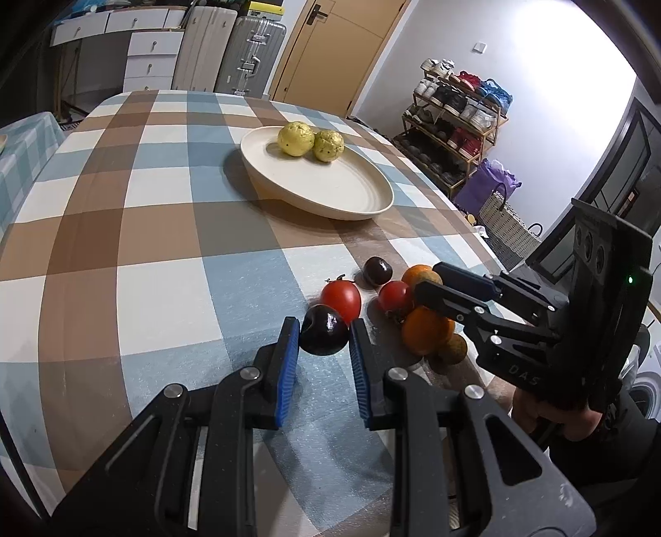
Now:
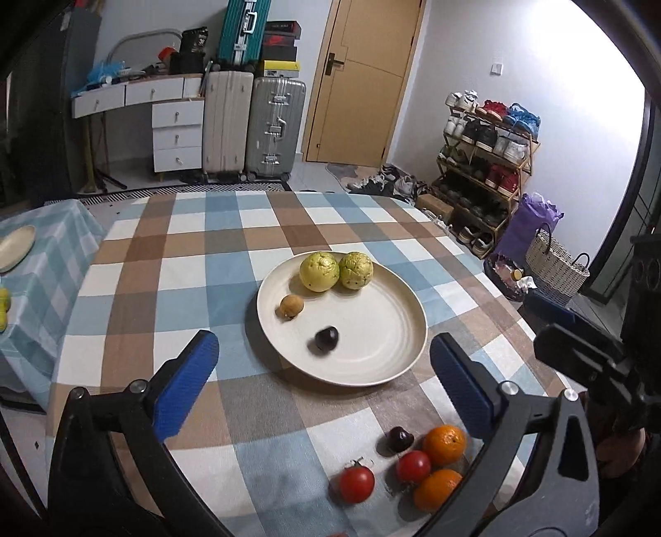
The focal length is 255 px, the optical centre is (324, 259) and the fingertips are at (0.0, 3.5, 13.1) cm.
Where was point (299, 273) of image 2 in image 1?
[276, 139]
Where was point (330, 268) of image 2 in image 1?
[307, 132]
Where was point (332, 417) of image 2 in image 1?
[307, 242]
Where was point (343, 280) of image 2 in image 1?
[317, 150]
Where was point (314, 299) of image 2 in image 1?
[288, 160]
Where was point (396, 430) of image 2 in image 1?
[373, 259]
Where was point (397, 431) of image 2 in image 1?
[374, 261]
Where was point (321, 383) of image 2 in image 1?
[296, 210]
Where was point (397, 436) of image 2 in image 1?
[375, 265]
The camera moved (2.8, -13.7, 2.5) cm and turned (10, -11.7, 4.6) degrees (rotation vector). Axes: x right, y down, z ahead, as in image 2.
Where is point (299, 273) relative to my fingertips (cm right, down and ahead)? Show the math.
Same point in image 1: (276, 139)
Lens distortion: too large to triangulate
Depth ≈ 38.4 cm
Right of the camera = (x − centre x) × depth / focal length = (299 − 324) × 38.4 / 255 = -3.8 cm
Down from the camera = (y − centre y) × depth / focal length = (273 − 259) × 38.4 / 255 = 2.1 cm
Offset = (right, down, depth) − fingertips = (-3.8, 2.1, 38.4) − (0.0, 3.5, 13.1) = (-3.8, -1.4, 25.3) cm
Between the fingers? no
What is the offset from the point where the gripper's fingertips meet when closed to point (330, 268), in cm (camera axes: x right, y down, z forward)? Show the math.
Same point in image 1: (307, 132)
Lens distortion: too large to triangulate
Depth ≈ 34.4 cm
Right of the camera = (x − centre x) × depth / focal length = (330 − 324) × 34.4 / 255 = 0.8 cm
Down from the camera = (y − centre y) × depth / focal length = (268 − 259) × 34.4 / 255 = 1.2 cm
Offset = (right, down, depth) − fingertips = (0.8, 1.2, 34.4) − (0.0, 3.5, 13.1) = (0.8, -2.3, 21.3) cm
Between the fingers? no
